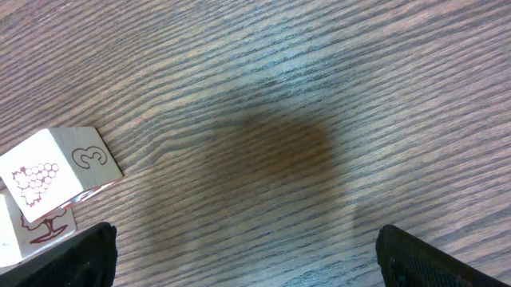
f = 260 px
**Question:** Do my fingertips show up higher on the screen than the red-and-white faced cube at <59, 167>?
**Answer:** Nope

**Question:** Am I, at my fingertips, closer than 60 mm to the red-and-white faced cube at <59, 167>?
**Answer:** Nope

